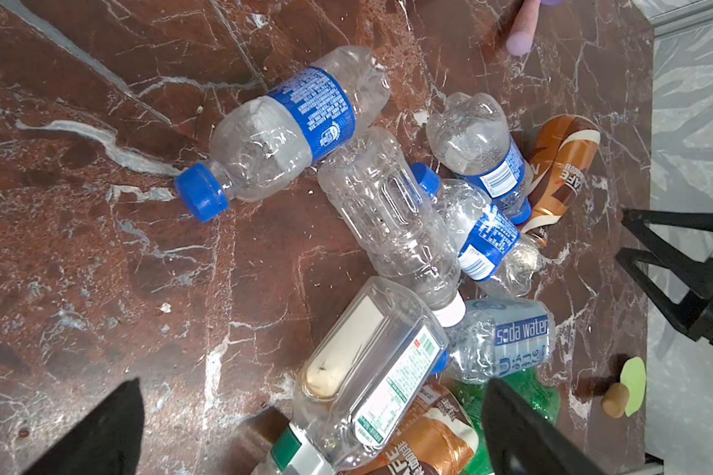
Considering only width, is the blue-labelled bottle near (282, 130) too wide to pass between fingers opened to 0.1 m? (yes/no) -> No
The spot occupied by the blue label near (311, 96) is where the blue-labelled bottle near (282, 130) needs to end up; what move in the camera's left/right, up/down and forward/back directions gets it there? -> Right: 0.017 m; up: 0.022 m; forward: 0.012 m
